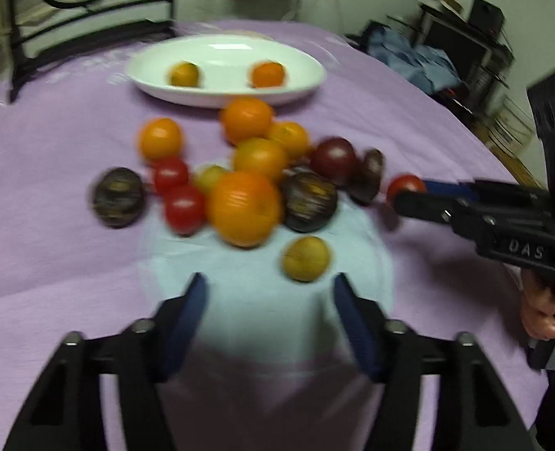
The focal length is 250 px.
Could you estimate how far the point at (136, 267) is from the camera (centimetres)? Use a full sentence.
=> From where the picture was taken, the point at (136, 267) is about 13.1 centimetres away.
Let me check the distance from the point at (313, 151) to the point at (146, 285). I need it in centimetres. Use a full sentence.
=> Going straight from the point at (313, 151) to the point at (146, 285) covers 14.5 centimetres.
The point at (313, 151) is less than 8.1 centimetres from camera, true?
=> no
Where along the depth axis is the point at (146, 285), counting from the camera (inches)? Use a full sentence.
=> The range from the camera to the point at (146, 285) is 5.0 inches.
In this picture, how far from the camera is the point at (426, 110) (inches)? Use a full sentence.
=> From the lens, the point at (426, 110) is about 13.6 inches away.
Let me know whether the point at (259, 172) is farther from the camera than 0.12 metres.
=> yes
